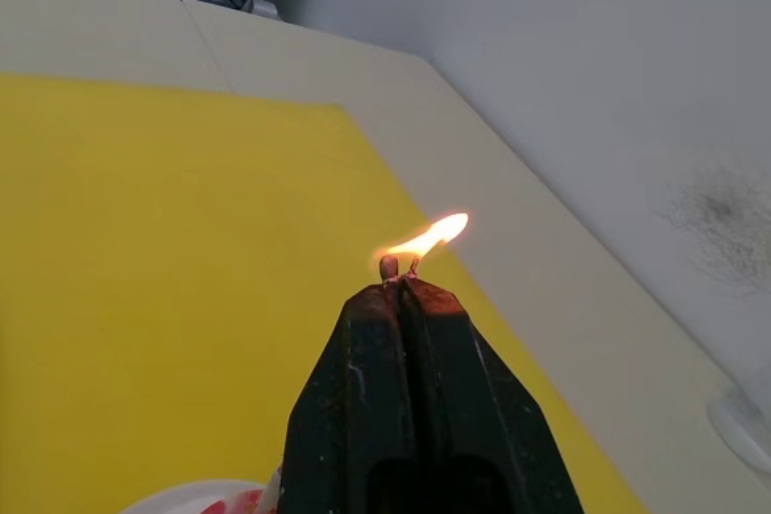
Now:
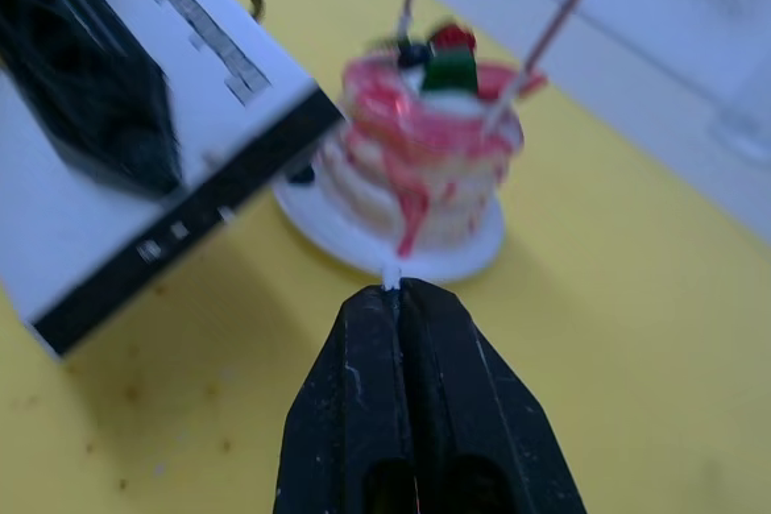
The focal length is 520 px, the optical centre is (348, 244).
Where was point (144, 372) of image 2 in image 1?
out of view
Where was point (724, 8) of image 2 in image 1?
[740, 267]
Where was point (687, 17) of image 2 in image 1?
[698, 263]
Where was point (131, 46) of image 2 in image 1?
out of view
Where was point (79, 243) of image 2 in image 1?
out of view
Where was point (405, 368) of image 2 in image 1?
on the gripper
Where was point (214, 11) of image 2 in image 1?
out of view
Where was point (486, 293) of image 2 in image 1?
out of view
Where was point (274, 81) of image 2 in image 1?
out of view
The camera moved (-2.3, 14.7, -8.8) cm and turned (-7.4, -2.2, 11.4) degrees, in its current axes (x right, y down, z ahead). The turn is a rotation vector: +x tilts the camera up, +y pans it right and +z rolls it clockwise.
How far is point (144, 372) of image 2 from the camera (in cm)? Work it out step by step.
Same point in image 1: out of view, so can't triangulate
Estimated depth ≈ 17.1 cm
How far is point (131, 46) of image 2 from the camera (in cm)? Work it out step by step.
Same point in image 1: out of view, so can't triangulate
Estimated depth ≈ 11.3 cm
